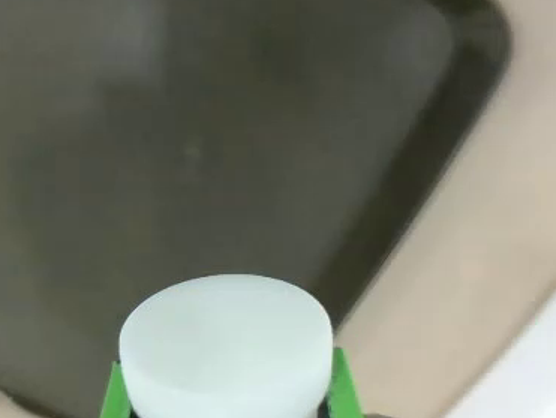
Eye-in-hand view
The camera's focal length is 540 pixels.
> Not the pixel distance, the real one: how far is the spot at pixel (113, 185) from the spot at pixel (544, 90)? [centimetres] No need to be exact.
24 centimetres
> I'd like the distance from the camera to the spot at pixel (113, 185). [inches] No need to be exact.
11 inches
